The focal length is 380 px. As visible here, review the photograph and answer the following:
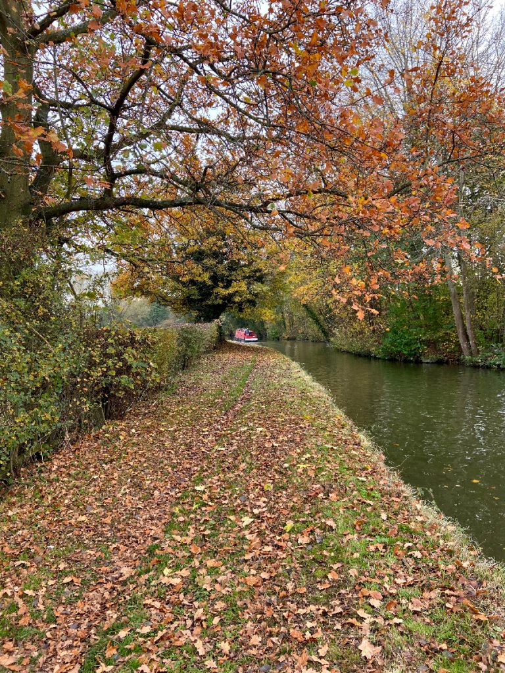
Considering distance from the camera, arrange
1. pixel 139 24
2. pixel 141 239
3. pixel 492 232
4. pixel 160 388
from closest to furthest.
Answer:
pixel 139 24 → pixel 141 239 → pixel 160 388 → pixel 492 232

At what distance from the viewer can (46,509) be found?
5.21 m

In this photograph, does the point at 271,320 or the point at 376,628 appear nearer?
the point at 376,628

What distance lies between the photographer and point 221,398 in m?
10.6

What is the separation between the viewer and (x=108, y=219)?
7836mm

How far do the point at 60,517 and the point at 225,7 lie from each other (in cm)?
613

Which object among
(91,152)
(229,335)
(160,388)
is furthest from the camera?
(229,335)

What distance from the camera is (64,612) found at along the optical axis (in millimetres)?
3395

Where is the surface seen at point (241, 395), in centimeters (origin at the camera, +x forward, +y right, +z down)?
(1105, -31, 169)

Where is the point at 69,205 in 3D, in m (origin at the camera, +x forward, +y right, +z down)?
(6.36, -3.03, -2.17)

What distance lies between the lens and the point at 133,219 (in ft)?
26.3

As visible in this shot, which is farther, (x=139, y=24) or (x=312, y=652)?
(x=139, y=24)

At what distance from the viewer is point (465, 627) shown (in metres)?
2.79

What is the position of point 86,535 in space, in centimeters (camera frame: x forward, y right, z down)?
(455, -196, 236)

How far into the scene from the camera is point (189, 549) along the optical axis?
412cm

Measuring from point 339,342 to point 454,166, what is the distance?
70.9 feet

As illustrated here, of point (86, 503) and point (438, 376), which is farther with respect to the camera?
point (438, 376)

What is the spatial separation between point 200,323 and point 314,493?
18062mm

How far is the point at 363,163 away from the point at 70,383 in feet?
20.2

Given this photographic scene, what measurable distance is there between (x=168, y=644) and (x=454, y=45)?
31.5 feet

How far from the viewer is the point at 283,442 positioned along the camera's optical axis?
268 inches

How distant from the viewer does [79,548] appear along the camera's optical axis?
170 inches

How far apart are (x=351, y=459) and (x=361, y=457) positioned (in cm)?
26
